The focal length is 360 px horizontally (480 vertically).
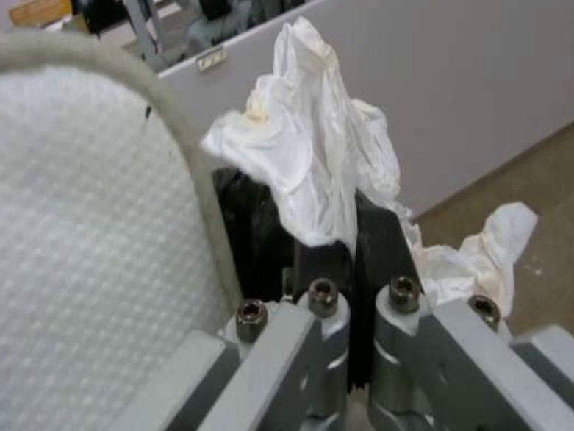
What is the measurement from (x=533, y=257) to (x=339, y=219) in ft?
2.294

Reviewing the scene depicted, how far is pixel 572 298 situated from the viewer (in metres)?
0.569

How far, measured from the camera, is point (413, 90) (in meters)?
0.686

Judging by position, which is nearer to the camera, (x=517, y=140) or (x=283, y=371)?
(x=283, y=371)

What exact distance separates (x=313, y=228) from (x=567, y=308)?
649 mm

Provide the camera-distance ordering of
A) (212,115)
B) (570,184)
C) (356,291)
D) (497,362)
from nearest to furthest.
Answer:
(497,362)
(356,291)
(212,115)
(570,184)

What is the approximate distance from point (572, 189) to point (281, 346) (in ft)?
2.903

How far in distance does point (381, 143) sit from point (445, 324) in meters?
0.070

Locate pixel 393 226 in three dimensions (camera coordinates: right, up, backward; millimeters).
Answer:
(35, -3, -115)

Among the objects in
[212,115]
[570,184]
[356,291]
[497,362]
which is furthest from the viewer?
[570,184]

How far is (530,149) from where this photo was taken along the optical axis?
32.40 inches

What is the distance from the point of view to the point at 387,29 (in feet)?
2.078

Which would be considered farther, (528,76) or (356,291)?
(528,76)

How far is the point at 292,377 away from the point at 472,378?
34 millimetres

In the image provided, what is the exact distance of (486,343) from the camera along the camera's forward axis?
67mm

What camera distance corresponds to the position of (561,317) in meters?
0.556

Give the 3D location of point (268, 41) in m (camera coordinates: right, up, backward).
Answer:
(-0.030, 0.215, -0.587)

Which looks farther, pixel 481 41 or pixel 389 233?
pixel 481 41

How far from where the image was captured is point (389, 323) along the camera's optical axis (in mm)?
86

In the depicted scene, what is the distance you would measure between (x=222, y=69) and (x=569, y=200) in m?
0.713

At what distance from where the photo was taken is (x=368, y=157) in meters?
0.129

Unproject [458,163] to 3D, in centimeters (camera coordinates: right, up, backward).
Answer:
(38.1, 8.7, -77.2)

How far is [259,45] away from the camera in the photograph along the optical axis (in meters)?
0.586
